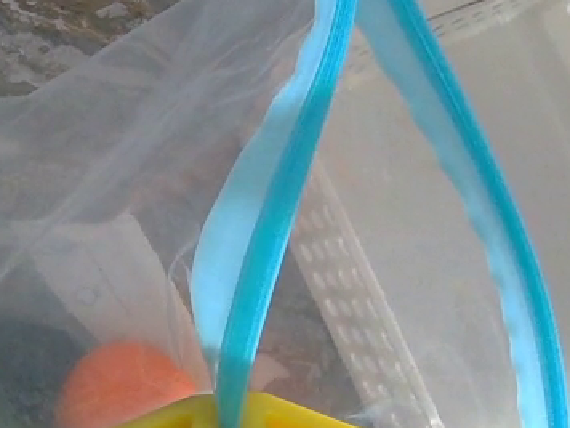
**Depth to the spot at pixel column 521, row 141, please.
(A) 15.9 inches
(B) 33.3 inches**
(A) 15.9 inches

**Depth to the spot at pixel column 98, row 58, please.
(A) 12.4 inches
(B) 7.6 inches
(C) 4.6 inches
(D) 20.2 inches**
(A) 12.4 inches

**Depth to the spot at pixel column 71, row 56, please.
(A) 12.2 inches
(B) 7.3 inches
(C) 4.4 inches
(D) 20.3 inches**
(A) 12.2 inches

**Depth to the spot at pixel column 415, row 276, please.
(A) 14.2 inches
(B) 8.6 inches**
(A) 14.2 inches

